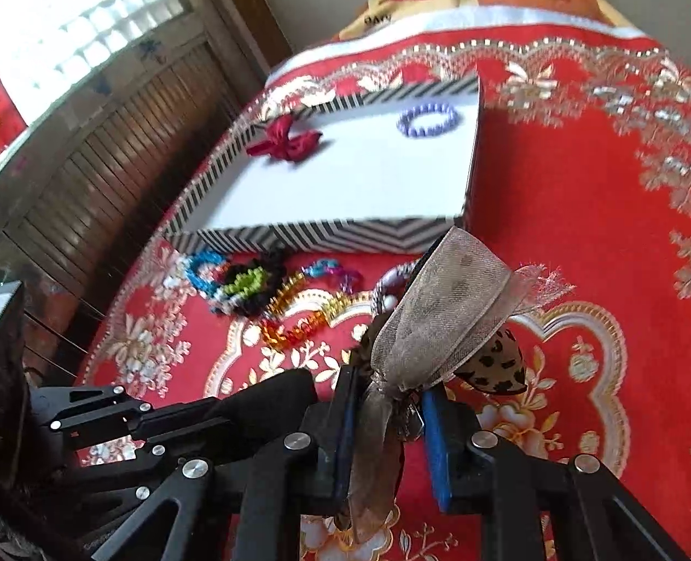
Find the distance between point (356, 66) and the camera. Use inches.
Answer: 18.4
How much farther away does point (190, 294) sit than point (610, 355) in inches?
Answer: 7.2
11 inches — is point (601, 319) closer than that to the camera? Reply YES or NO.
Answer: YES
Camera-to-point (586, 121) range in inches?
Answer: 9.8
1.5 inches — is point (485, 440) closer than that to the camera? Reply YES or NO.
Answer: NO
